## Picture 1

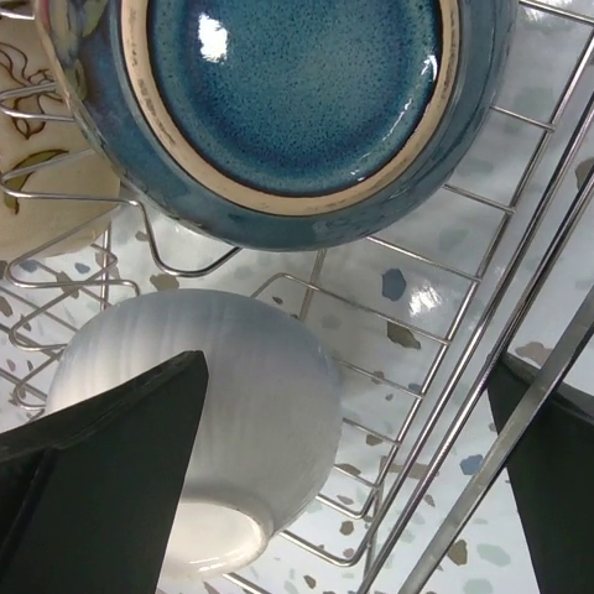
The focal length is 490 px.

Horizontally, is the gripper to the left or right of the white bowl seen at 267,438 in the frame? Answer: right
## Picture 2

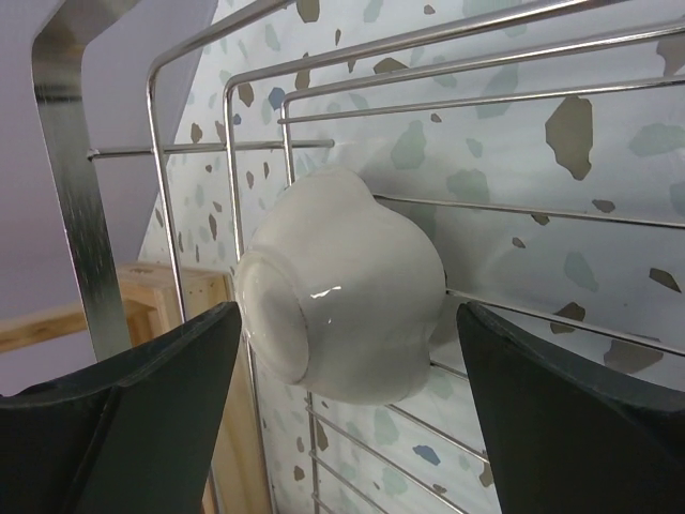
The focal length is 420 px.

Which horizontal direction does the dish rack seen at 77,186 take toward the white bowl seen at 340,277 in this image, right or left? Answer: right
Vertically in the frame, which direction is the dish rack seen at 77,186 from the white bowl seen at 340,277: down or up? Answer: up
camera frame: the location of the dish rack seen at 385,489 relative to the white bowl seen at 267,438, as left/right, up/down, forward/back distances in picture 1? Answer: right: 2 inches, then down: 2 inches, then forward: 5 inches
